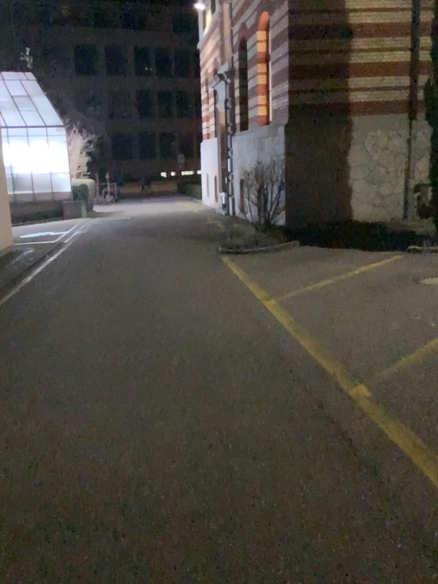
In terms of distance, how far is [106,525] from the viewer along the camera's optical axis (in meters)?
2.88

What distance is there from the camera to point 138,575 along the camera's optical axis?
8.21ft

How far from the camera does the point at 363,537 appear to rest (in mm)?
2686

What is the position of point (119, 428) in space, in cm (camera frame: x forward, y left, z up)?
(399, 61, -83)

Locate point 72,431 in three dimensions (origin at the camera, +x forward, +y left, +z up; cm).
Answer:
(397, 89, -85)

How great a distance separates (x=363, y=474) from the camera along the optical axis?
3.23 metres

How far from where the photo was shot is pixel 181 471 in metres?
3.38

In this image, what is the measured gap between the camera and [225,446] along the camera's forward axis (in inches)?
144

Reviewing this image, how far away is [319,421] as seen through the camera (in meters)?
3.93

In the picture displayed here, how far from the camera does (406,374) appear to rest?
4631mm

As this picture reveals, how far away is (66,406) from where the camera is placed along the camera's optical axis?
440cm

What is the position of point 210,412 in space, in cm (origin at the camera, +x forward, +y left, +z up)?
(418, 6, -77)
